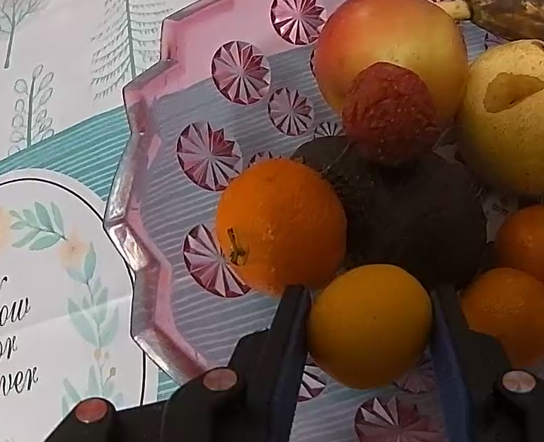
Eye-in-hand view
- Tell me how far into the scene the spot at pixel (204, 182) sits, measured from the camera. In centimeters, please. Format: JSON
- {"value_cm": 16.2}
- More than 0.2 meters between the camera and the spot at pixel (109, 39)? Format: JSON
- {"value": true}
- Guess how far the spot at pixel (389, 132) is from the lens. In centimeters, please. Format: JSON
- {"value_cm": 12.3}
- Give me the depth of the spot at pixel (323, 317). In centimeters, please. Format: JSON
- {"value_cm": 10.4}
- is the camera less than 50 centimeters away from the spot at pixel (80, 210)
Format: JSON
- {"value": true}
